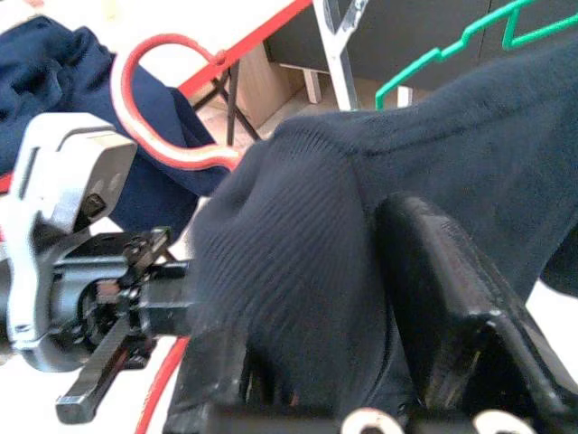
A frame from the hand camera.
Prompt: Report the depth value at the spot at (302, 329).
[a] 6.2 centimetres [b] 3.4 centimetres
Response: a

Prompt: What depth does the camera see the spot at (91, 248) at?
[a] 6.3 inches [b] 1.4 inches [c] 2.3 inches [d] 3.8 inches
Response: a

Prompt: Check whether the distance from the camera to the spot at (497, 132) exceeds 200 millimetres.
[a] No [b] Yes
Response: a

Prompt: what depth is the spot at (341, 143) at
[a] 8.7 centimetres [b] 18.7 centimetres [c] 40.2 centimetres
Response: a

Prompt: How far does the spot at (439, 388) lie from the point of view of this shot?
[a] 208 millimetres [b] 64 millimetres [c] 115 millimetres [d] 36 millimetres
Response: b

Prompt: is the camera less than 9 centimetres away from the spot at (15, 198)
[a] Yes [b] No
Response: b

